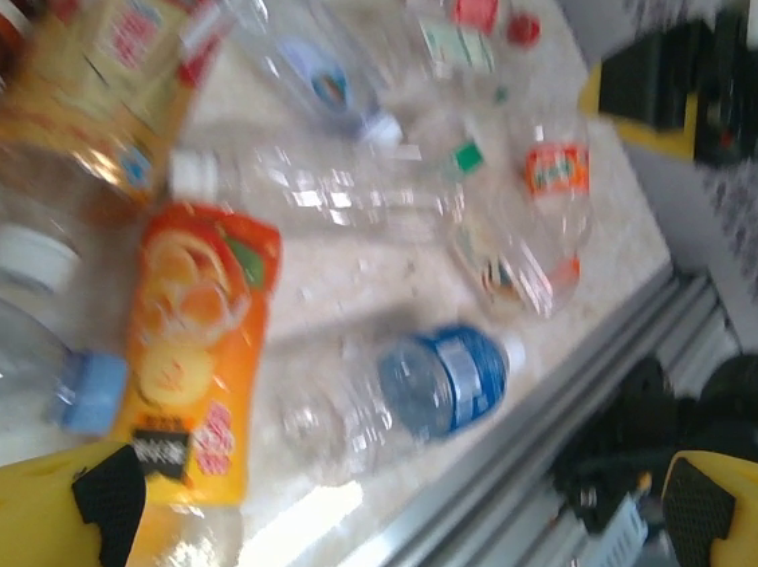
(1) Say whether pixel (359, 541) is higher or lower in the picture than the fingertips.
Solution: lower
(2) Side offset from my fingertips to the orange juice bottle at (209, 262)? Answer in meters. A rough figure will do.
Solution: left by 0.08 meters
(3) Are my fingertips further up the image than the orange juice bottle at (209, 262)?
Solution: no
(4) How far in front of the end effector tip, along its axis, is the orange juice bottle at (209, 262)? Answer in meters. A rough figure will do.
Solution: 0.13 meters
